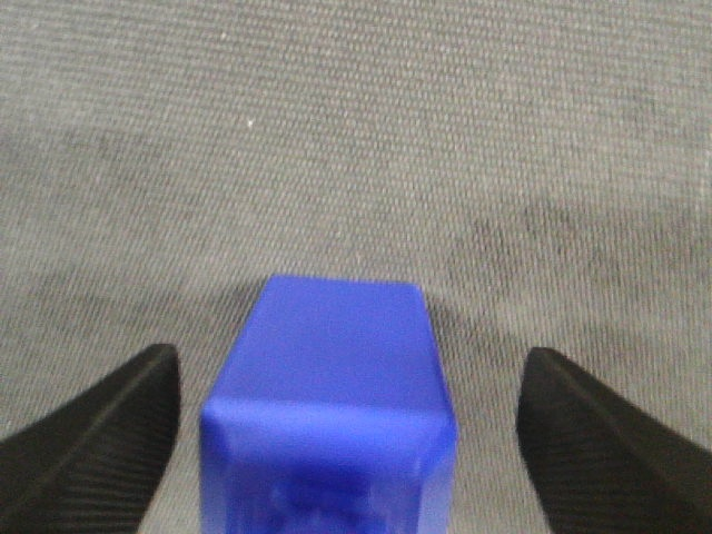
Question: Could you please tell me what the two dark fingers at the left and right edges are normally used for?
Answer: They are normally used for gripping and holding objects.

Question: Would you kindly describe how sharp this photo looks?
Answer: Somewhat soft and grainy.

Question: How much more distant than the point at (129, 456) is the point at (439, 352)? Give it in cm. Tell me briefly.
Answer: Around 8.2 centimetres deeper.

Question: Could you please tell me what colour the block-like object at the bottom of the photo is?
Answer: The block-like object is blue.

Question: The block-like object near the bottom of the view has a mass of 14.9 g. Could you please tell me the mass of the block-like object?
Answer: 14.9 g

